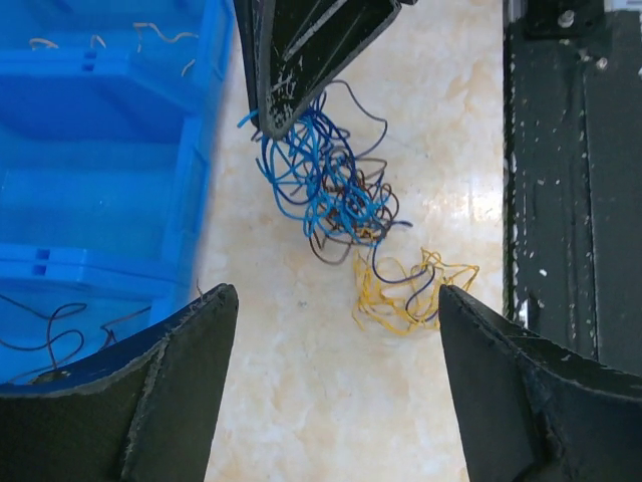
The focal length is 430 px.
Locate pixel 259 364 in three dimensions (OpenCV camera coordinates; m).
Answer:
(-0.052, 0.103, 0.366)

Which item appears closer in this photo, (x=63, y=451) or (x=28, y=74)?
(x=63, y=451)

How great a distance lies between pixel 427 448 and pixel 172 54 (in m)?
0.44

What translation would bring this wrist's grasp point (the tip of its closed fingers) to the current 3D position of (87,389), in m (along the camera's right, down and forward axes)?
(-0.040, 0.003, -0.084)

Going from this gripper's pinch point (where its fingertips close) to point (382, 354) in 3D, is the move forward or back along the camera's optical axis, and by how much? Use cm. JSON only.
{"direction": "forward", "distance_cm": 20.4}

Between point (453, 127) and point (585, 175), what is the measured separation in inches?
4.66

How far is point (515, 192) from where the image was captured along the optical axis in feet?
1.20

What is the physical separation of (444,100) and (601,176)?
0.15 m

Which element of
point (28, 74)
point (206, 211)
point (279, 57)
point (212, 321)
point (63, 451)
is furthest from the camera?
point (206, 211)

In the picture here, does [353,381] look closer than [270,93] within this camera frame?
No

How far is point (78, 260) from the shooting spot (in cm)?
28.8

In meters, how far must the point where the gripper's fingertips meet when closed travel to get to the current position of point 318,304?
0.22

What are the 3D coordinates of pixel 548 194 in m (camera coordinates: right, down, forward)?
(0.193, -0.040, 0.360)

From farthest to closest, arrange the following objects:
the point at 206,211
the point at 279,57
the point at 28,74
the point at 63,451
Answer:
the point at 206,211, the point at 28,74, the point at 279,57, the point at 63,451

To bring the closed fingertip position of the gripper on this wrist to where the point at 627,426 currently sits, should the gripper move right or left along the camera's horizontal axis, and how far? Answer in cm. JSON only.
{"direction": "right", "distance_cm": 3.1}

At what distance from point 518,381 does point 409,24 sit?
419mm

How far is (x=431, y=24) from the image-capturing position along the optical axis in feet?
1.37

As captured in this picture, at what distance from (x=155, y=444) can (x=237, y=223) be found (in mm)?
322

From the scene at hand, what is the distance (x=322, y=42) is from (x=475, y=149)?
237 millimetres

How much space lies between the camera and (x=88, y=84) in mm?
336

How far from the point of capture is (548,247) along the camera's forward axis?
350mm

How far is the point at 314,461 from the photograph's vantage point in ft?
1.12

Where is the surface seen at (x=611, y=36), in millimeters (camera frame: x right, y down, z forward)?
(264, -186, 380)

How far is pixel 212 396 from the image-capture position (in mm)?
121

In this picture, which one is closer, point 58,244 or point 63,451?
point 63,451

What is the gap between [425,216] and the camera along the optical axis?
1.228ft

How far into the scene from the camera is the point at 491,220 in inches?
14.36
